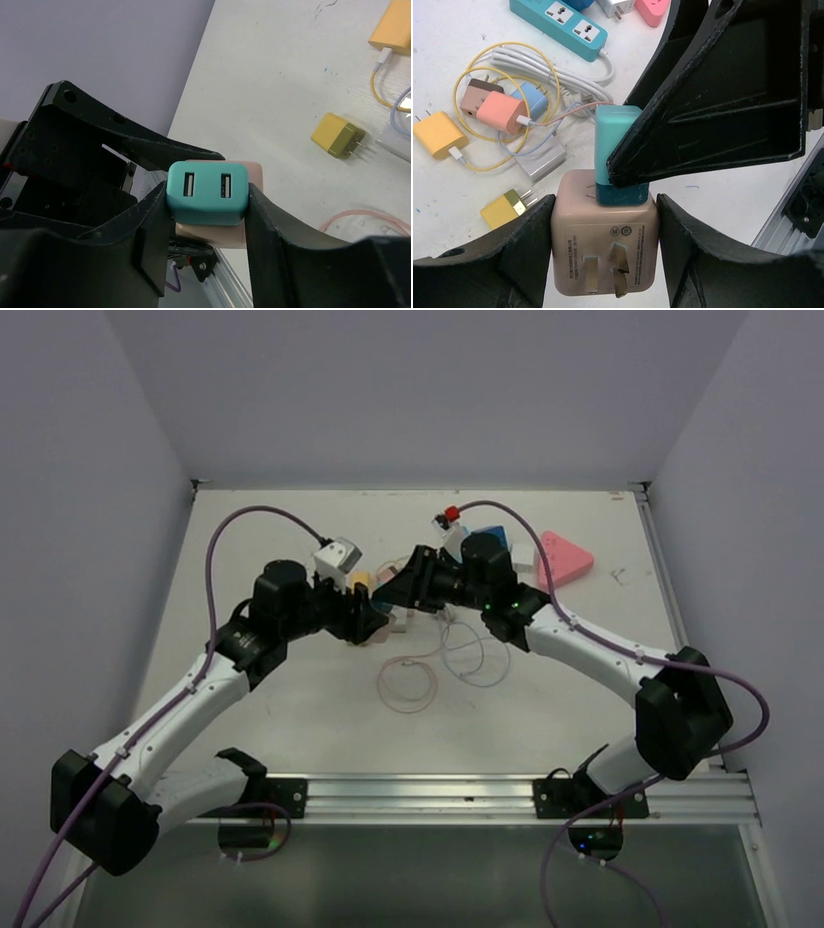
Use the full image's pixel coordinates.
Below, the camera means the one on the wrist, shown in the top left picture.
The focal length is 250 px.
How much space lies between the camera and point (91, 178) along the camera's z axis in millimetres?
181

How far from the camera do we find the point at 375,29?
265 millimetres

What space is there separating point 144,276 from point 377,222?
0.277 m

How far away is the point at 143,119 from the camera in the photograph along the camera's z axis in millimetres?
681

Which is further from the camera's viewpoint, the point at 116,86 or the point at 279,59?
the point at 116,86

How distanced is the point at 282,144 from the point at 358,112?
0.113m

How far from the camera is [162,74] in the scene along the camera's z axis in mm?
643

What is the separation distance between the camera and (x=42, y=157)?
6.10 inches

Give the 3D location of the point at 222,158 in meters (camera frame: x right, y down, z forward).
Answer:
(0.009, 0.000, 0.189)

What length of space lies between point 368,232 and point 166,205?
0.255 metres

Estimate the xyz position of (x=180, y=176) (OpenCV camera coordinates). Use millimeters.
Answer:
(-15, 9, 126)

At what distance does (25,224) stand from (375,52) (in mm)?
362

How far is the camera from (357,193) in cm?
28.9

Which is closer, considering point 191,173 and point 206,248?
point 191,173

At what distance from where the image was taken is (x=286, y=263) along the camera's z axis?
0.212ft

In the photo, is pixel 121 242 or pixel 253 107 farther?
pixel 253 107

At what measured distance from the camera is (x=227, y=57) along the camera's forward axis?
511 mm
